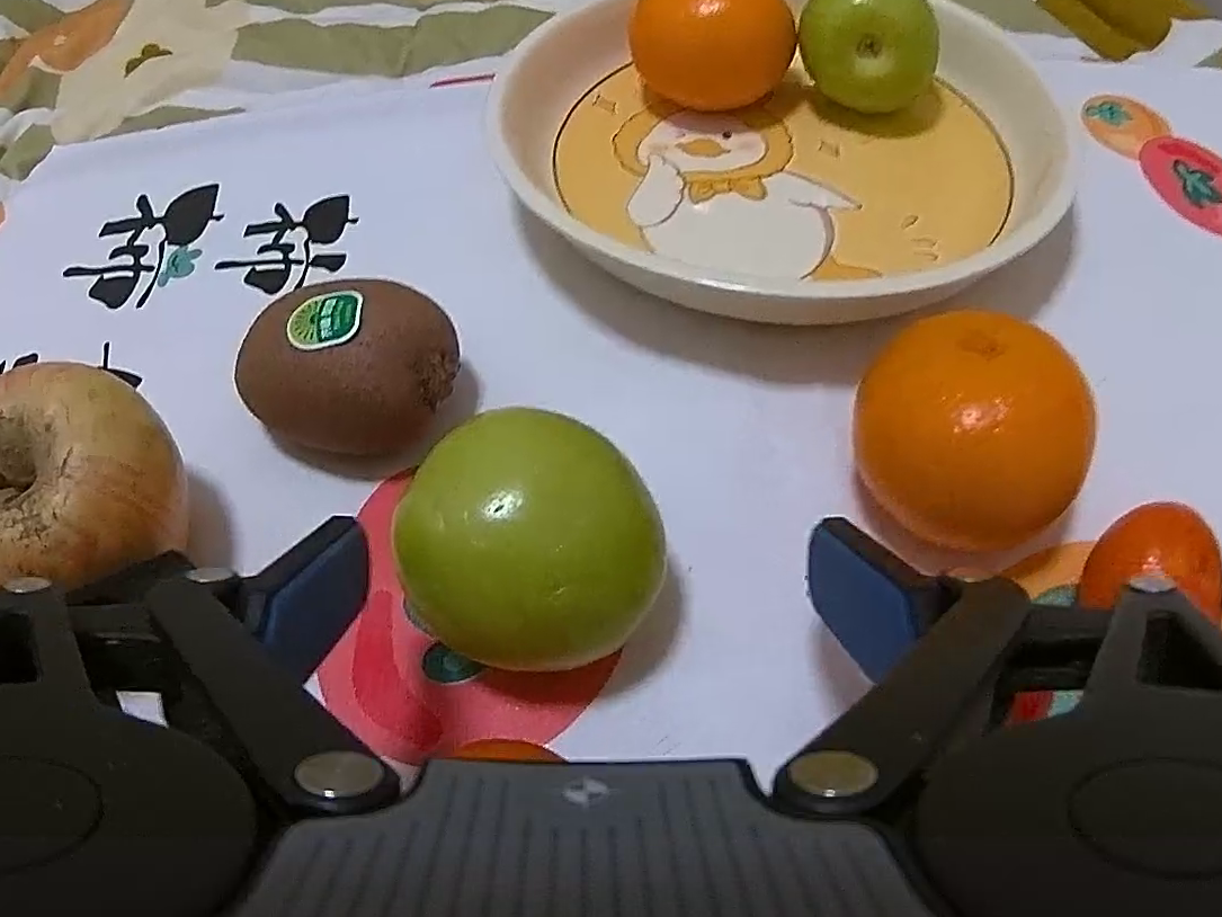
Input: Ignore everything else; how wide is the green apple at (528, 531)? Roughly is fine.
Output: 2 inches
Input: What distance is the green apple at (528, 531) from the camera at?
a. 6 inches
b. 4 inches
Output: a. 6 inches
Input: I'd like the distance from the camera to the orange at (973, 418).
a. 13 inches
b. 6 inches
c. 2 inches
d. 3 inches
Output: b. 6 inches
